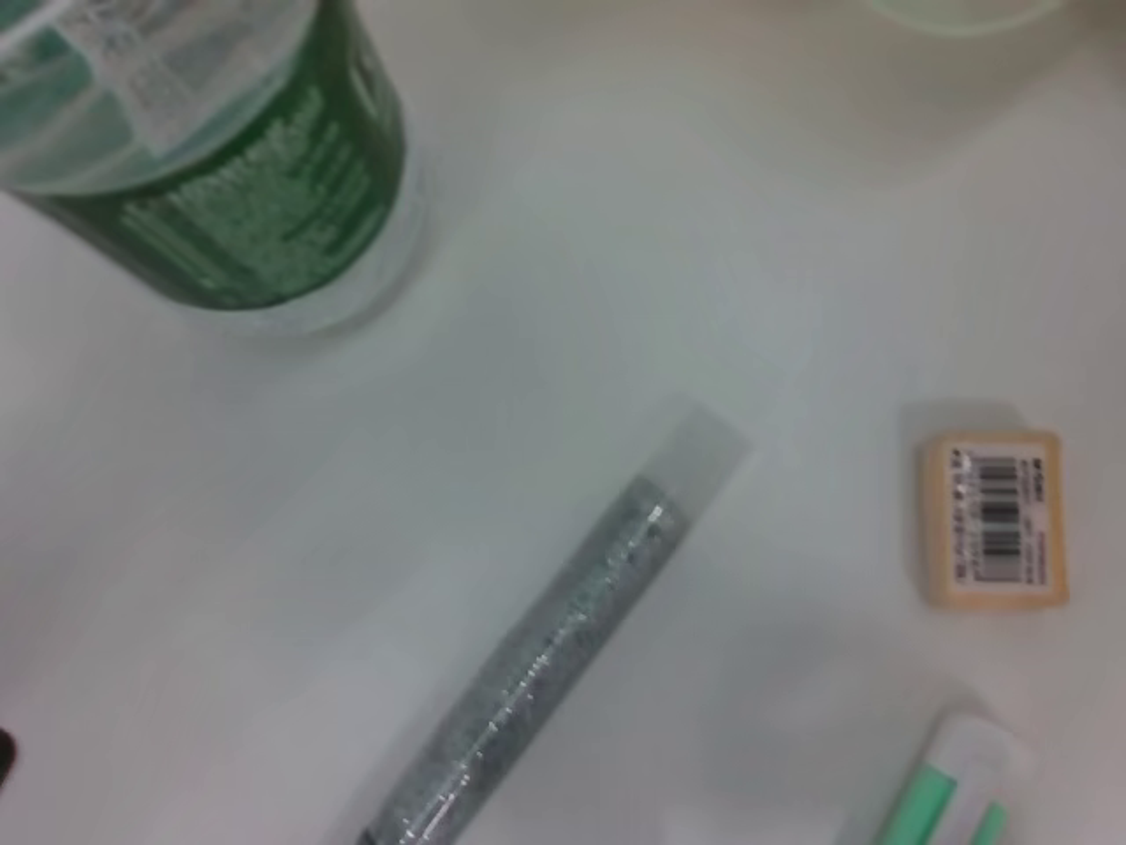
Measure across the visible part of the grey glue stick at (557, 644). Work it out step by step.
Real span: about 1.5 cm
Edges: (522, 618), (587, 667)
Span in pixels = sqrt((587 - 522)^2 + (667 - 618)^2) = 81 px
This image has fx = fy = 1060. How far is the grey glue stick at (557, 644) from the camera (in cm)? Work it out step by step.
Distance = focal length * real span / span in pixels = 1060 * 1.5 / 81 = 19.6 cm
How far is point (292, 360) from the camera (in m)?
0.213
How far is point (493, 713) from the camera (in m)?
0.190
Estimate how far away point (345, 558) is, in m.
0.205
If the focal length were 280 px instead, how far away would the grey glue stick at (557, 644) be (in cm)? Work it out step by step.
Distance = focal length * real span / span in pixels = 280 * 1.5 / 81 = 5.2 cm
